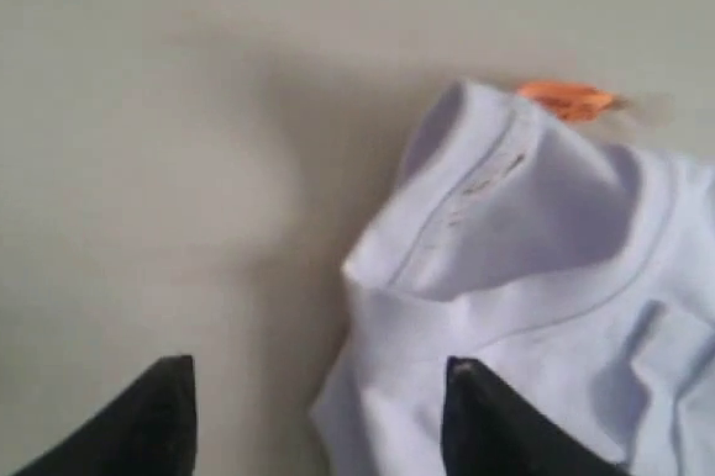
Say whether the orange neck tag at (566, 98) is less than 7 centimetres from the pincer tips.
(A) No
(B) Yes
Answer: (A)
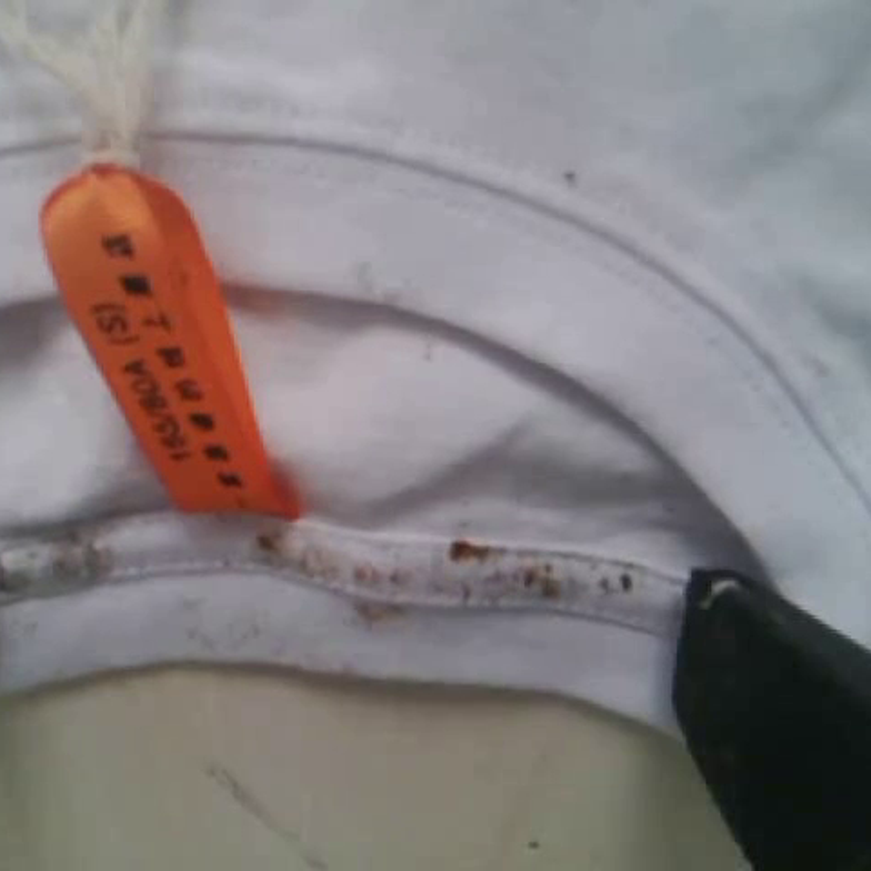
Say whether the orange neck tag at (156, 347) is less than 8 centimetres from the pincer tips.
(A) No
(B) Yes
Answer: (B)
